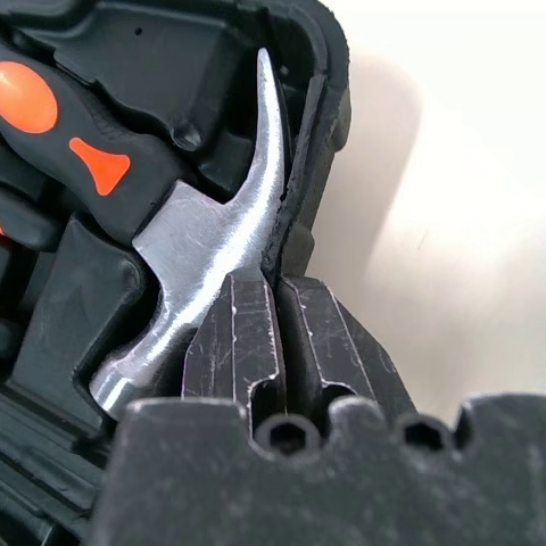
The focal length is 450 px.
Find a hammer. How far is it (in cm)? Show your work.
Pixel: (211, 256)
Endpoints: (96, 403), (282, 124)
Apparent size = sqrt((282 - 96)**2 + (403 - 124)**2) = 335 px
Actual size ~ 7.9 cm
Distance from the camera = focal length * actual size / apparent size = 450 * 7.9 / 335 = 10.6 cm
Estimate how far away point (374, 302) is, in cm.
12.8
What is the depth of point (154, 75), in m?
0.120
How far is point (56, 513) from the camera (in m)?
0.103
